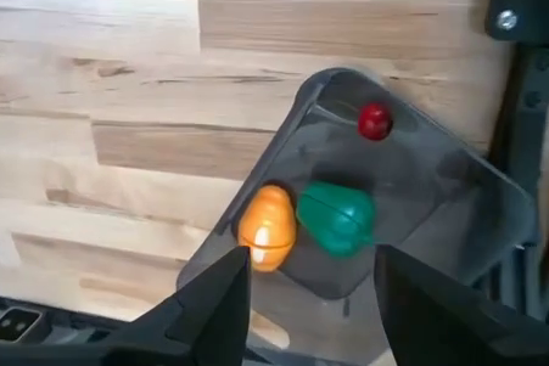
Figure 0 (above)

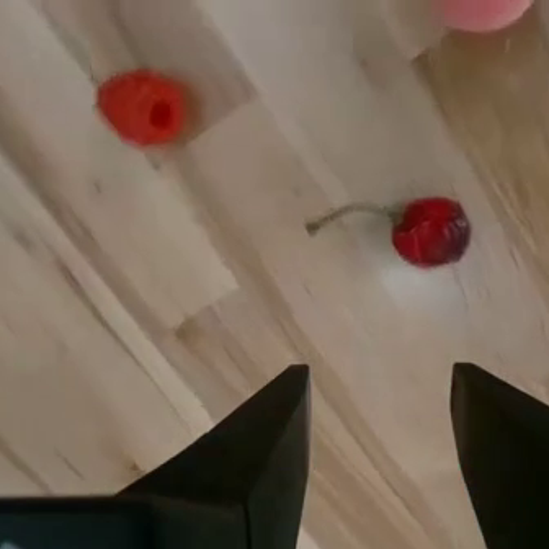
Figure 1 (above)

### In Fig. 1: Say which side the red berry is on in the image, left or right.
left

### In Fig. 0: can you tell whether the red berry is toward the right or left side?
right

